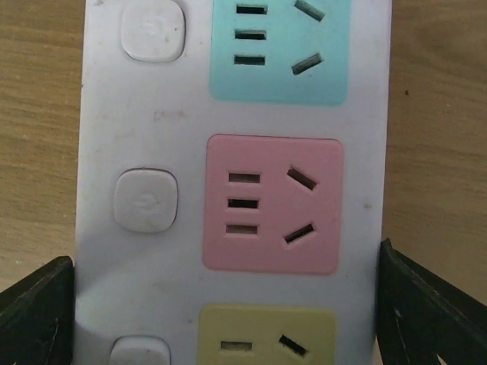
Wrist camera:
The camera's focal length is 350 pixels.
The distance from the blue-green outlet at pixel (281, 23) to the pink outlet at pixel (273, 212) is 1.8in.
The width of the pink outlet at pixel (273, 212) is 1.3in.
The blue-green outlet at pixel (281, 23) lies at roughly 3.3in from the camera.
